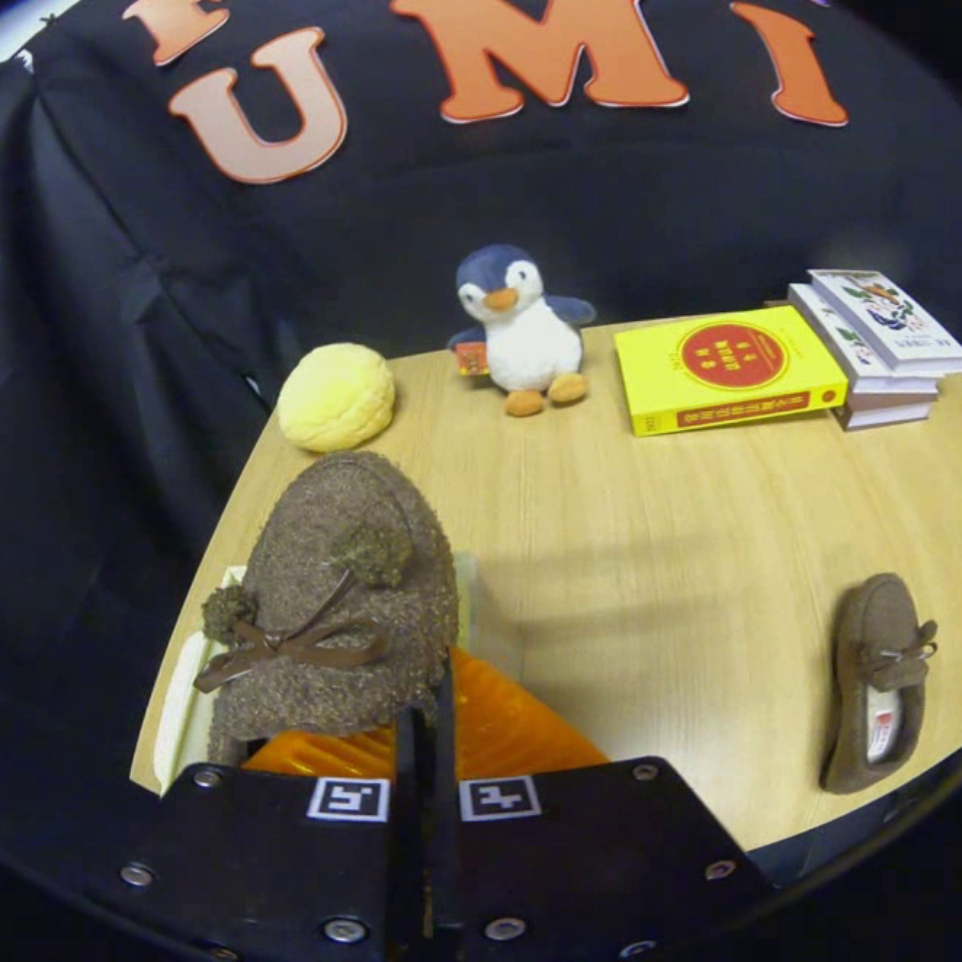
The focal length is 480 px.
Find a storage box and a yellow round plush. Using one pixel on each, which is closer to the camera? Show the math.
Storage box: at (188, 701), depth ≈ 25.2 cm
Yellow round plush: at (336, 395), depth ≈ 58.6 cm
Depths: 25.2 < 58.6
Closer: storage box
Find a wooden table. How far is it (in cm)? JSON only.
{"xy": [670, 555], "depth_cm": 39.1}
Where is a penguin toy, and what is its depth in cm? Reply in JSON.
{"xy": [522, 330], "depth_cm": 53.8}
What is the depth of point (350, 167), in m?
0.634
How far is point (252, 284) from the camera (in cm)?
92.3
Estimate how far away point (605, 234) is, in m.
0.630
